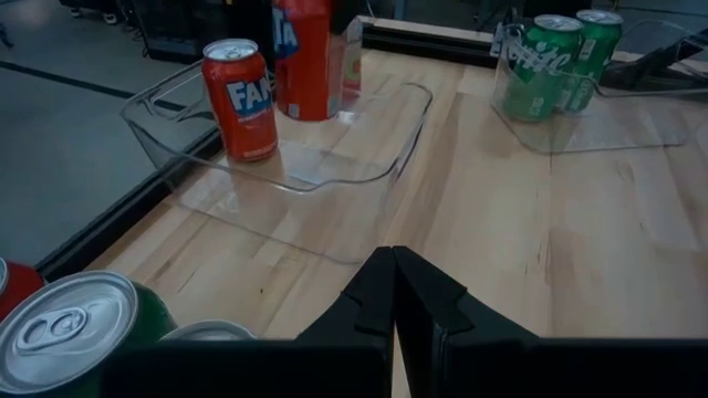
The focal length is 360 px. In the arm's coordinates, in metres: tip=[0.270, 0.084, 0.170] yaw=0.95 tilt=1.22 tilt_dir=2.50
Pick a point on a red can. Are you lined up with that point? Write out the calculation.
Red can: at (235, 72)
Where the gripper would land if it went straight down: below the picture
Offset right in the picture ≈ -0.126 m
Offset up in the picture ≈ 0.274 m
Picture right, in the arm's axes = (cos(yaw), sin(yaw)) = (cos(0.95), sin(0.95)) = (0.582, 0.813)
Picture up, in the arm's axes = (-sin(yaw), cos(yaw)) = (-0.813, 0.582)
Move = offset right * picture right + offset up * picture up = -0.126 * (0.582, 0.813) + 0.274 * (-0.813, 0.582) = (-0.296, 0.057) m
New position = tip + move = (0.270, 0.084) + (-0.296, 0.057) = (-0.026, 0.141) m
Distance to move = sqrt((-0.296)^2 + 0.057^2) = 0.301 m
Lined up (within 0.02 m)? 0.301 >= 0.02, so no
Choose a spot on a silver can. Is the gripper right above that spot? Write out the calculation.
Silver can: at (207, 331)
Where the gripper would land if it went straight down: below the picture
Offset right in the picture ≈ -0.070 m
Offset up in the picture ≈ 0.007 m
Picture right, in the arm's axes = (cos(yaw), sin(yaw)) = (cos(0.95), sin(0.95)) = (0.582, 0.813)
Picture up, in the arm's axes = (-sin(yaw), cos(yaw)) = (-0.813, 0.582)
Move = offset right * picture right + offset up * picture up = -0.070 * (0.582, 0.813) + 0.007 * (-0.813, 0.582) = (-0.046, -0.053) m
New position = tip + move = (0.270, 0.084) + (-0.046, -0.053) = (0.224, 0.031) m
Distance to move = sqrt((-0.046)^2 + (-0.053)^2) = 0.070 m
Lined up (within 0.02 m)? 0.070 >= 0.02, so no
